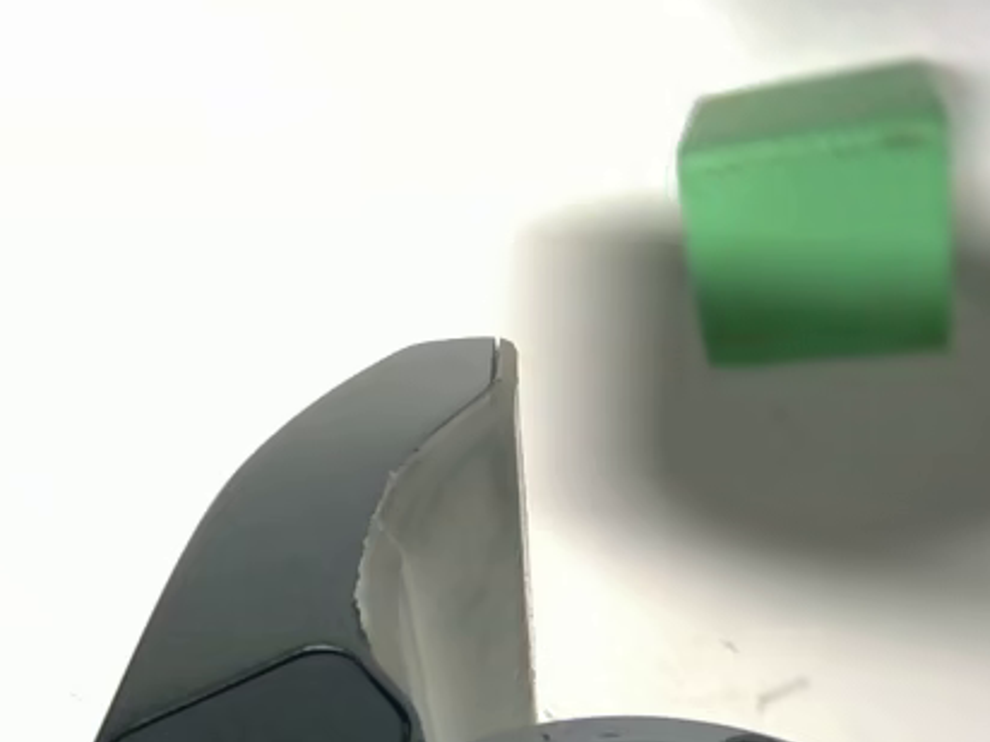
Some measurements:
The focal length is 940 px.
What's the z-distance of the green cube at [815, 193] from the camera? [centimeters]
The depth is 14.6cm.
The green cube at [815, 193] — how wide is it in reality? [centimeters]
The green cube at [815, 193]: about 4.0cm.
